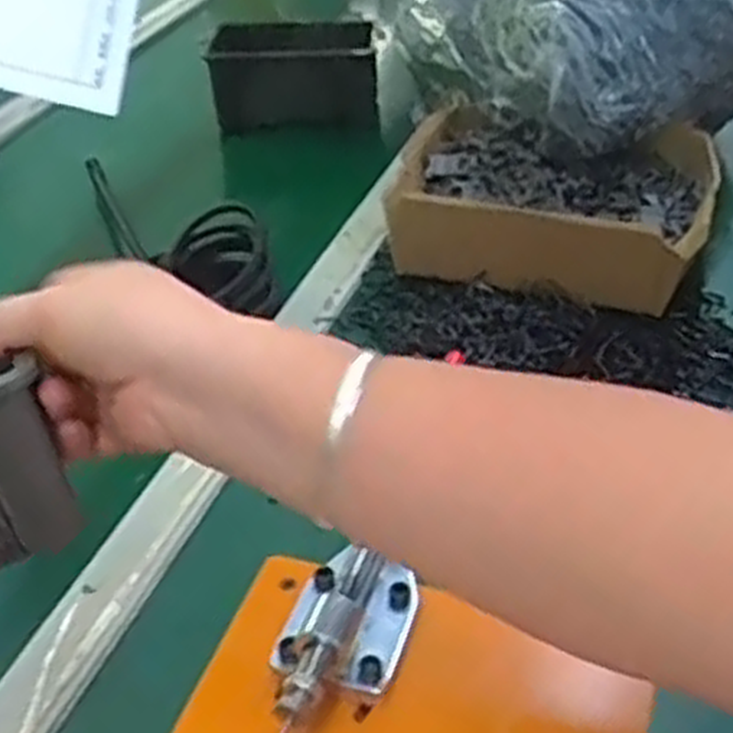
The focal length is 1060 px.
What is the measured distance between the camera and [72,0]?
0.423m

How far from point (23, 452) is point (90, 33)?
16.7 centimetres

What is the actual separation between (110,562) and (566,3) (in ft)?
1.782

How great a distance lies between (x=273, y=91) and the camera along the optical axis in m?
1.003

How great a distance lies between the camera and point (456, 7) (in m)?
0.844

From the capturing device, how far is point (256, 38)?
39.59 inches

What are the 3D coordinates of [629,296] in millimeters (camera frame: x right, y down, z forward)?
(187, -50, 743)

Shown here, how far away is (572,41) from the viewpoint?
79.7 cm

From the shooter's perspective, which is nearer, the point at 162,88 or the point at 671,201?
the point at 671,201

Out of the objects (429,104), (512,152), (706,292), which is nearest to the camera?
(706,292)

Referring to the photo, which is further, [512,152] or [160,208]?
[160,208]

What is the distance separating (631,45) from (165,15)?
0.672 meters

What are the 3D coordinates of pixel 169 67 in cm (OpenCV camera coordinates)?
(-18.3, -27.9, 99.6)

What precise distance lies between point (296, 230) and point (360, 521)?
0.716 metres

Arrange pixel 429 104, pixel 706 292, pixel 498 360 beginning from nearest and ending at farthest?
pixel 498 360, pixel 706 292, pixel 429 104

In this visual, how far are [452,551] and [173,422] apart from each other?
0.361 ft

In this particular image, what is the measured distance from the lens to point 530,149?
0.833 meters

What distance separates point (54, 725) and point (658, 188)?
22.91 inches

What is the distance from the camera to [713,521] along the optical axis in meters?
0.322

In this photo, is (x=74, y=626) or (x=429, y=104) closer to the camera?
(x=74, y=626)

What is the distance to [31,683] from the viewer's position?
0.533m

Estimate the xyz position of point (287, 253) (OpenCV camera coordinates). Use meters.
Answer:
(-0.079, -0.114, 1.067)

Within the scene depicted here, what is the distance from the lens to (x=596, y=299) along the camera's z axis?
29.67 inches
